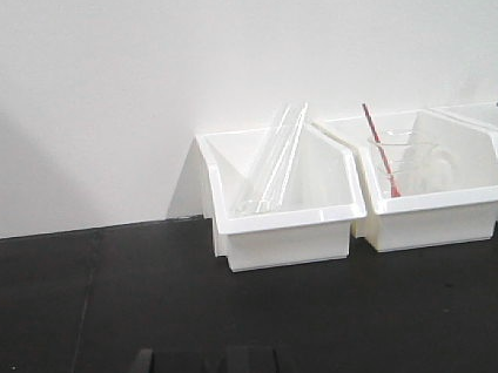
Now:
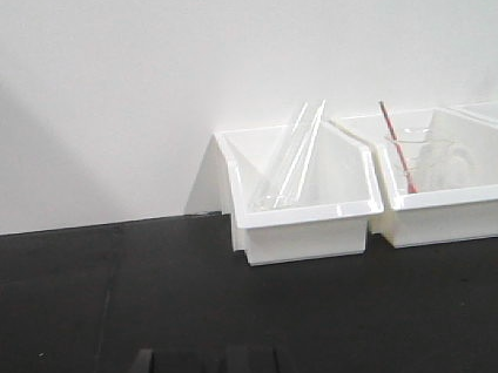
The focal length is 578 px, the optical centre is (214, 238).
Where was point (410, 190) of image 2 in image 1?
[393, 194]
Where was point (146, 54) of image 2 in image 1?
[124, 55]
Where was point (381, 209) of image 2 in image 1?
[364, 213]
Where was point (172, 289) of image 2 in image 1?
[151, 296]
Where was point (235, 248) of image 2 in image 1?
[217, 253]
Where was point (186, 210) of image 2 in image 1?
[167, 214]
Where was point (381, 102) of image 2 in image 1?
[364, 104]
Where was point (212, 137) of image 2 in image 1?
[193, 140]
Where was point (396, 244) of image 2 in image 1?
[379, 248]
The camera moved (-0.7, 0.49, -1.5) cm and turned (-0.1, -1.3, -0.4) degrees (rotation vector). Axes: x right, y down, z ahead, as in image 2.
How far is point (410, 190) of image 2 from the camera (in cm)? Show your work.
Same point in image 1: (393, 194)
Lens distortion: small
Without the rotation = (393, 194) rotated by (0.1, 1.3, 0.4) degrees = (408, 194)
Disparity in y = 194 - 190 = 4 px, too small to triangulate
Depth by eye ≈ 73.5 cm
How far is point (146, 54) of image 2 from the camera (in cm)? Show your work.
Same point in image 1: (124, 55)
Lens distortion: small
Without the rotation = (124, 55) rotated by (0.1, 1.3, 0.4) degrees = (139, 54)
Disparity in x = 139 - 146 = -7 px, too small to triangulate
Depth by eye ≈ 75.6 cm
